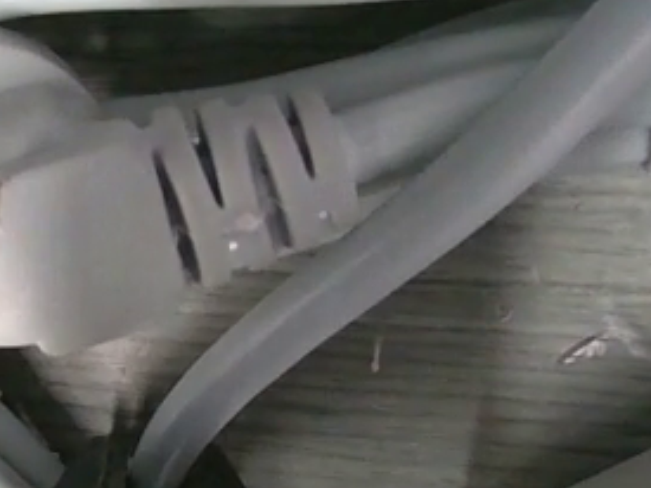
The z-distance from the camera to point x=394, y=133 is 10 cm.
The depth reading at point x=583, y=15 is 10 cm.
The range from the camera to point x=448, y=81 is 10 cm.
